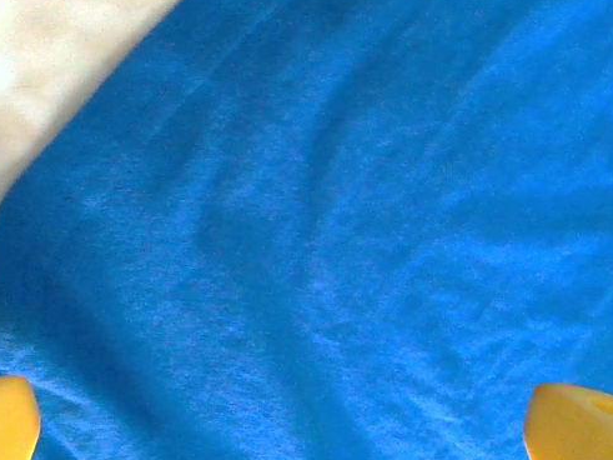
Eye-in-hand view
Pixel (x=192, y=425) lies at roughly 6.4 inches from the camera.
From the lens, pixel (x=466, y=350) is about 8.9 inches away.
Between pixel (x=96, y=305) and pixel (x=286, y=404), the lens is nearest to pixel (x=96, y=305).
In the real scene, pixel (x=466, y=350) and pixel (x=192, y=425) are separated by 5.0 inches, point to point.
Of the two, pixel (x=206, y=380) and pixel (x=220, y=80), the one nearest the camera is pixel (x=220, y=80).
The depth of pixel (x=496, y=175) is 7.8 inches.
